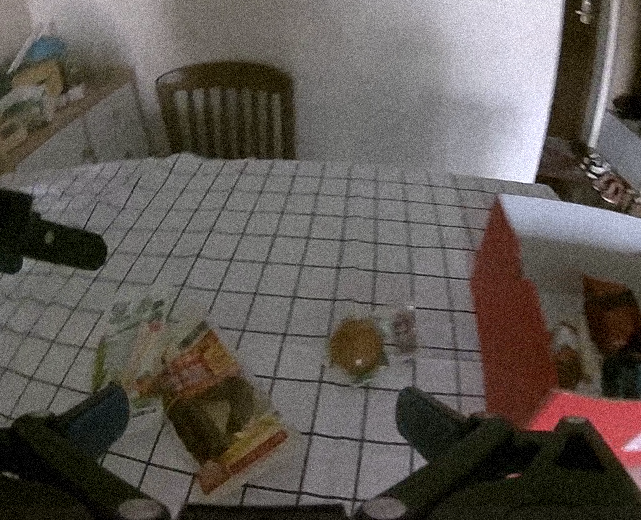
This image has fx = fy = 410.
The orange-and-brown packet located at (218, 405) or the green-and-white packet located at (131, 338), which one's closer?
orange-and-brown packet
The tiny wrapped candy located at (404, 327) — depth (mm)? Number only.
354
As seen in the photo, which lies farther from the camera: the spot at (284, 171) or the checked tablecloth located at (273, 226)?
spot at (284, 171)
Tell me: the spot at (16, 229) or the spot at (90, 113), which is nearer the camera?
spot at (16, 229)
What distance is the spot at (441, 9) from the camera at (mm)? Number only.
951
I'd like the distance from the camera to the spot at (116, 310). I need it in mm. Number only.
381
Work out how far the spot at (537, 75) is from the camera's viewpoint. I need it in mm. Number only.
1026
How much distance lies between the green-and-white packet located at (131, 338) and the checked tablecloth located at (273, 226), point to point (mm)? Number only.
213
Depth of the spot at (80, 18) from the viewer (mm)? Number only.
989
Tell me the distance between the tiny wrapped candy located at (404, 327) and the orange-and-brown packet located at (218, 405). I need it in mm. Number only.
170
